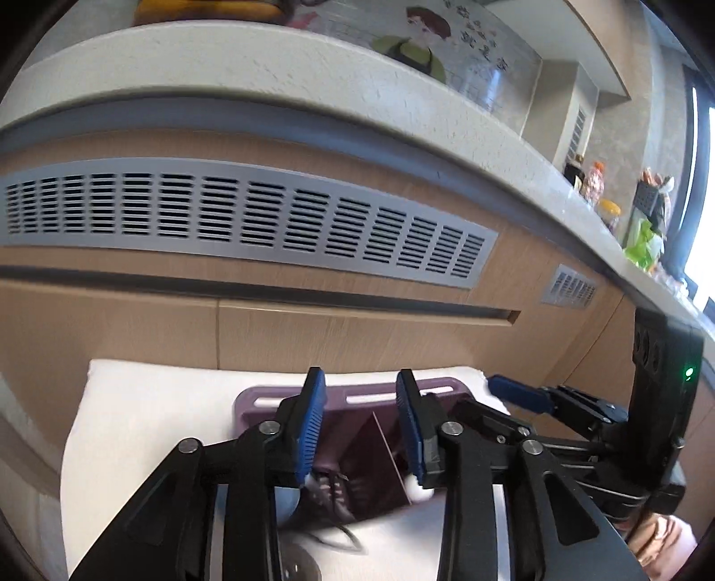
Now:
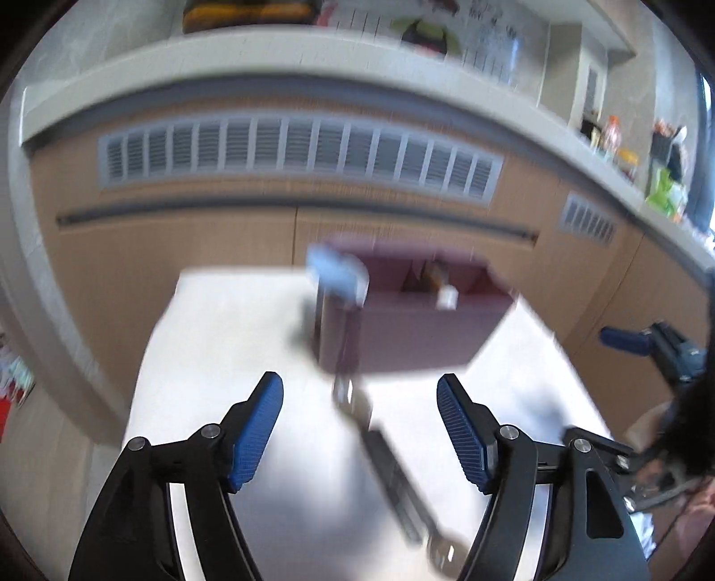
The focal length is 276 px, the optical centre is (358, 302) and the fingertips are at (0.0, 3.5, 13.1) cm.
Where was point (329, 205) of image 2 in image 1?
[263, 294]
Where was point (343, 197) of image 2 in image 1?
[283, 284]
